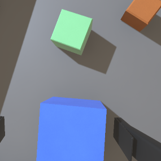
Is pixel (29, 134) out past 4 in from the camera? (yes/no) Yes.
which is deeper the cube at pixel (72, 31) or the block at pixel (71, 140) The cube.
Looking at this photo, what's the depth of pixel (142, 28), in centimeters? Roughly 17.6 cm.
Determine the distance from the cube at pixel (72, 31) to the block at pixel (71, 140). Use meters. Roughly 0.103 m.
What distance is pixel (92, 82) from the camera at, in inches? Roughly 7.4 in.
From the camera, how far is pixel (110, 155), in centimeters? Roughly 18.8 cm.
